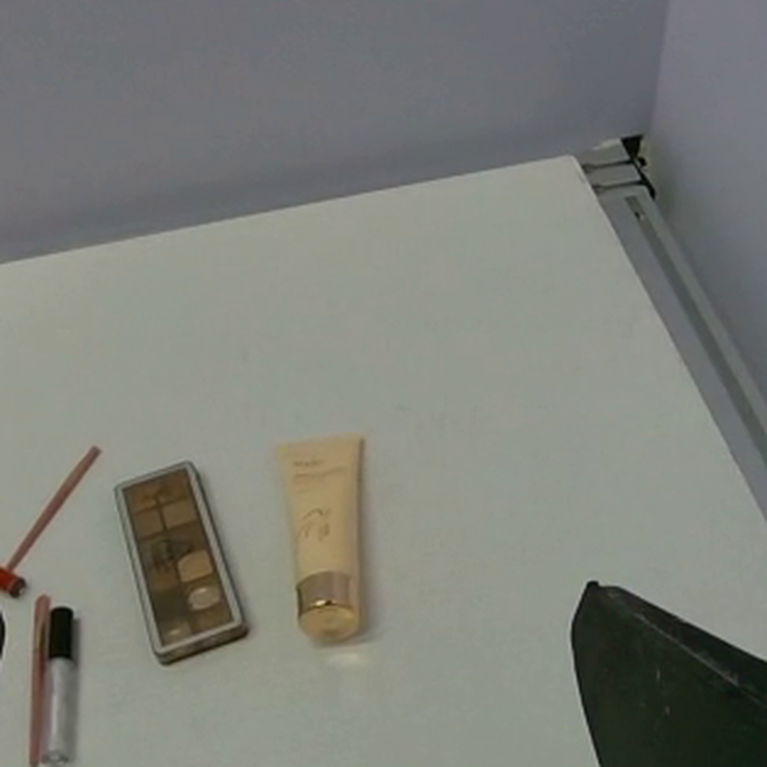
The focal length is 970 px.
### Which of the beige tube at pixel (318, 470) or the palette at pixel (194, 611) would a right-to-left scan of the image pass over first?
the beige tube

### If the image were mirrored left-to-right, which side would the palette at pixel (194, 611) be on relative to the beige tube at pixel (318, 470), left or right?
right

